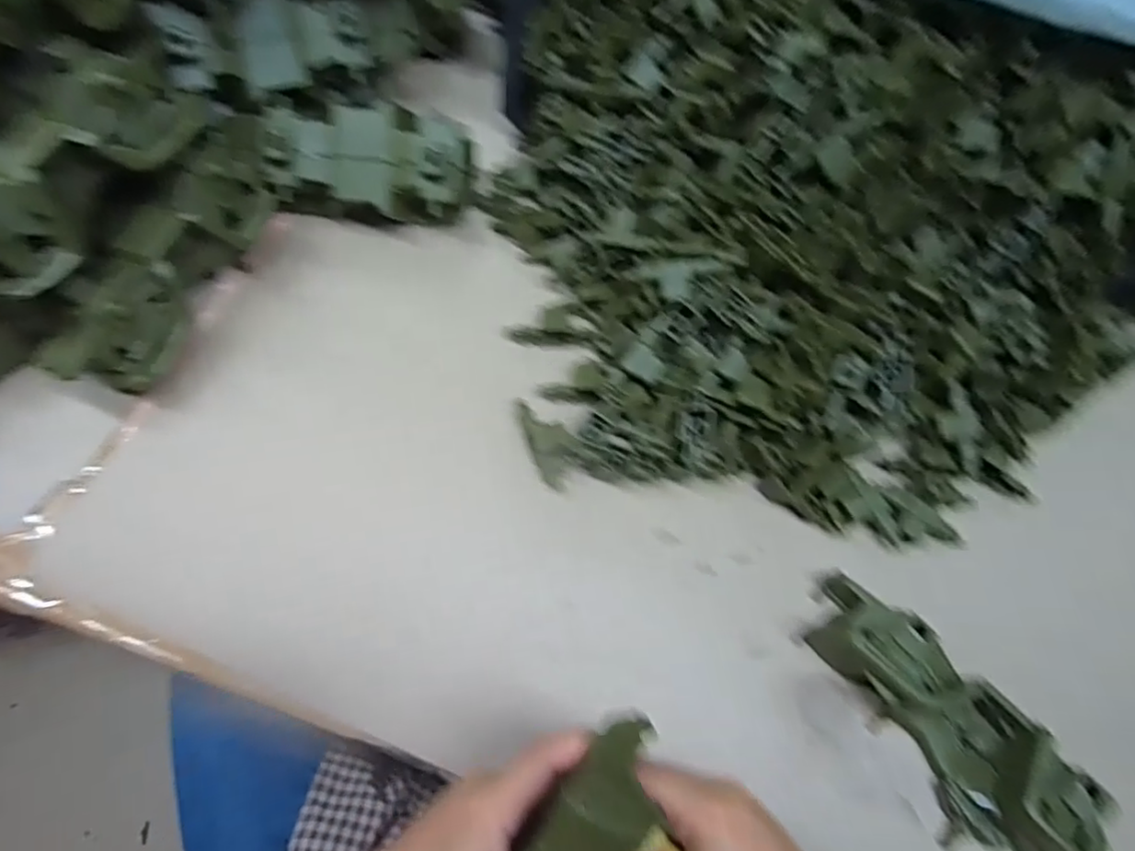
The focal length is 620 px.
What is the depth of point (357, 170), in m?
0.436
